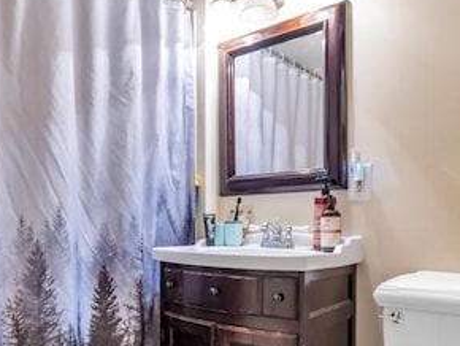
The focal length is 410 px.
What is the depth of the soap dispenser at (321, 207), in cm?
149.1
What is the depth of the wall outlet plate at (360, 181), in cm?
151.6
